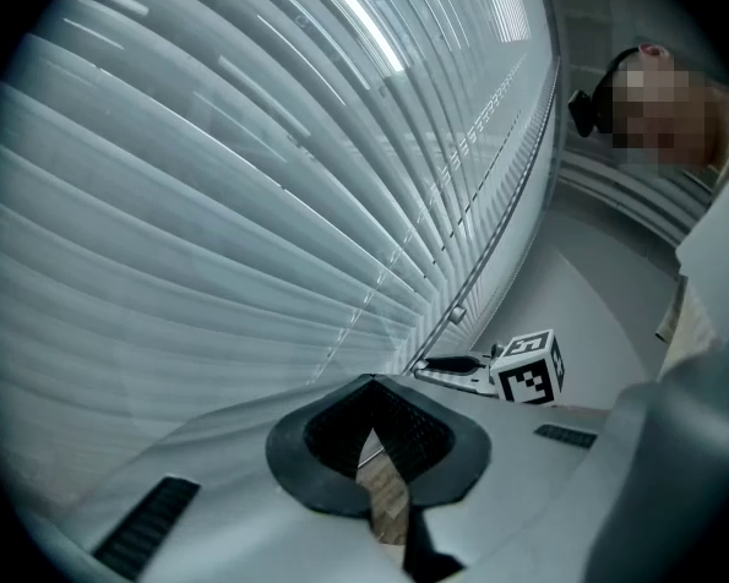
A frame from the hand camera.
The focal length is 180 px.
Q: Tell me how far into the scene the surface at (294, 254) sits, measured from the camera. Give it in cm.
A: ~10.7 centimetres
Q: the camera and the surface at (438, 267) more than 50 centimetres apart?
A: no
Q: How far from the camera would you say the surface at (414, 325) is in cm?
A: ~28.5 centimetres
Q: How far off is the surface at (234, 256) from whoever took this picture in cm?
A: ~8.5 centimetres
